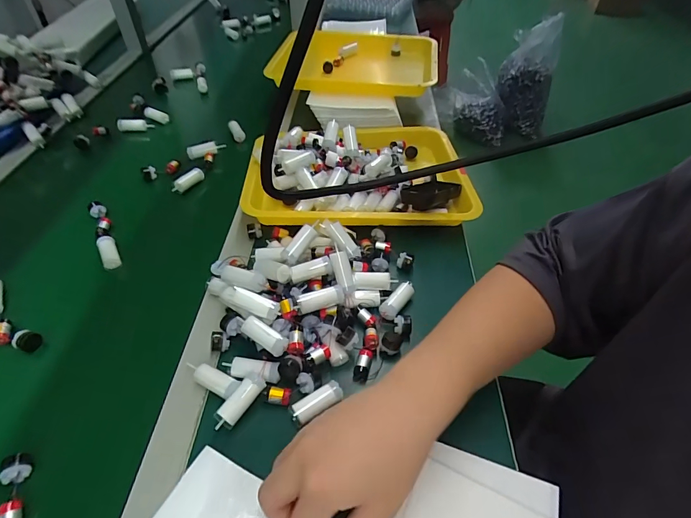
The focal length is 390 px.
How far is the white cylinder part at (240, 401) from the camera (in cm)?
36.3
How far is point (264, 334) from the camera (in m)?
0.377
